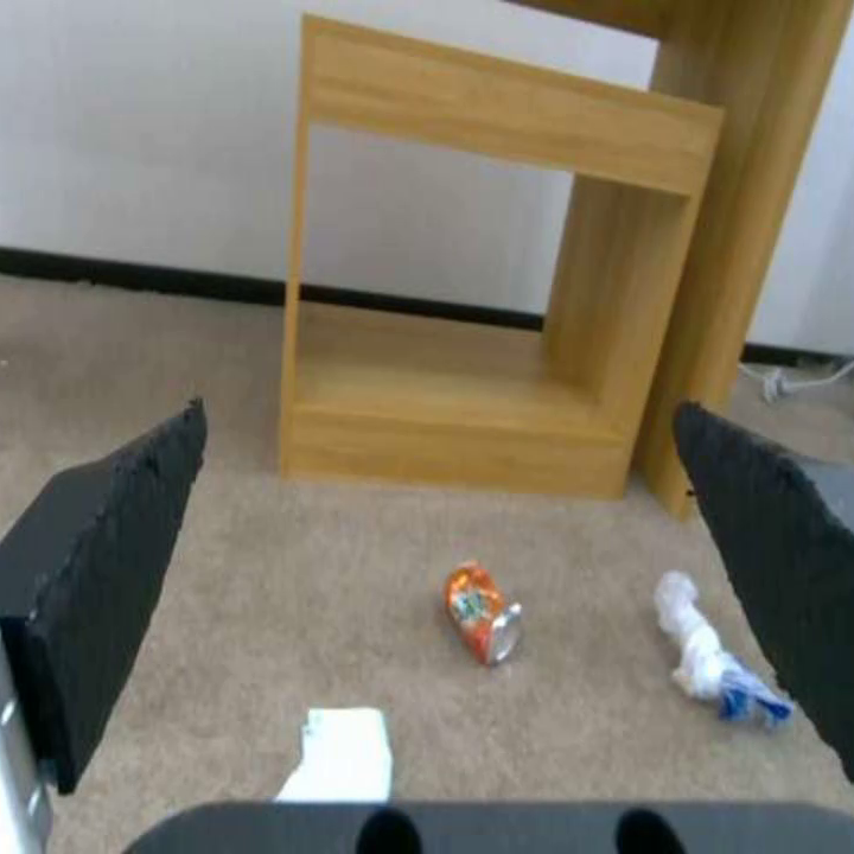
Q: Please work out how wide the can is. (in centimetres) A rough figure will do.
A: 6 cm
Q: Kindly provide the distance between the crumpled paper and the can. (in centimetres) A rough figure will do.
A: 26 cm
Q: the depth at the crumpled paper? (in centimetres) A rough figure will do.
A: 66 cm
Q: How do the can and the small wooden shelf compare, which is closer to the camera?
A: The can
